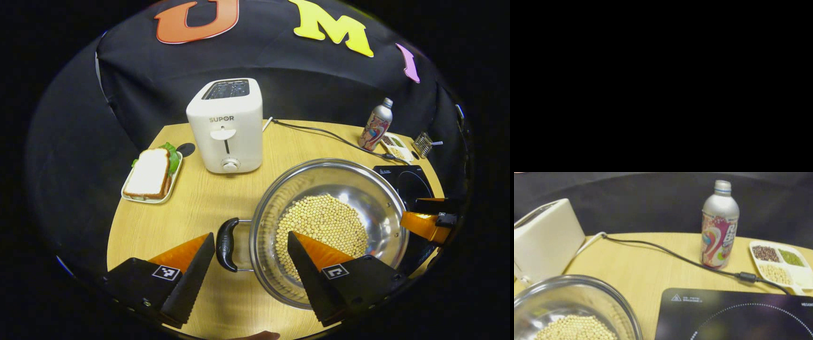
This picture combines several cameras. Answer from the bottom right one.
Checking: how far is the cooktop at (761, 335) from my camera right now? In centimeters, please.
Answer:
17.5 cm
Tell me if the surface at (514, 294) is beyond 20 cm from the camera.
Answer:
yes
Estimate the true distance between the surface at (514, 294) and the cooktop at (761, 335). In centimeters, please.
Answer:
52.4 cm
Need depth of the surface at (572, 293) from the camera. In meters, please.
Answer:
0.242 m
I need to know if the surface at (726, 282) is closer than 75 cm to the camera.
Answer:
yes
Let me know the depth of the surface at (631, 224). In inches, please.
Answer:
23.4 in
